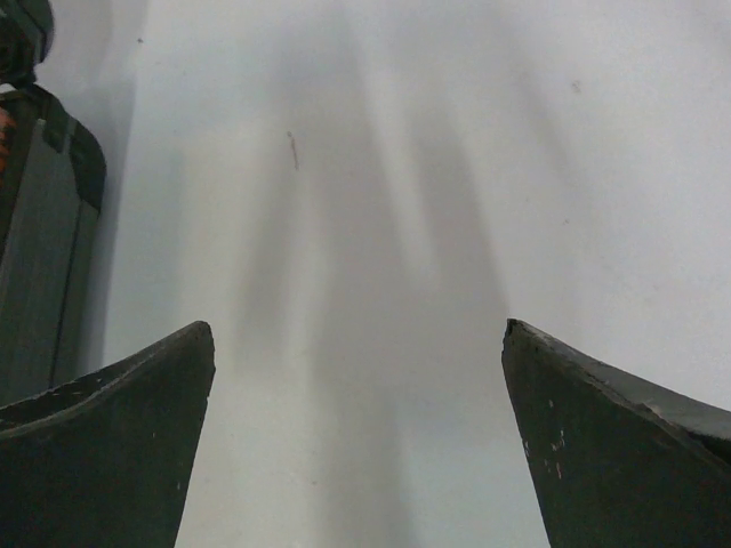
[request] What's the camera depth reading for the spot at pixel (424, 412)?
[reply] roughly 18.5 cm
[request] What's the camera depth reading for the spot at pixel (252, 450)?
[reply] roughly 19.1 cm
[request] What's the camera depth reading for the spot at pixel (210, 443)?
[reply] roughly 19.5 cm
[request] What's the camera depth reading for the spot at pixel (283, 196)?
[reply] roughly 24.1 cm
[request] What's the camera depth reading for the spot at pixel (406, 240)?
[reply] roughly 21.8 cm
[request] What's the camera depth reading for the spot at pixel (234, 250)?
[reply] roughly 23.2 cm
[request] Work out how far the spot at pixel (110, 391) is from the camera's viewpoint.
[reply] roughly 9.0 cm
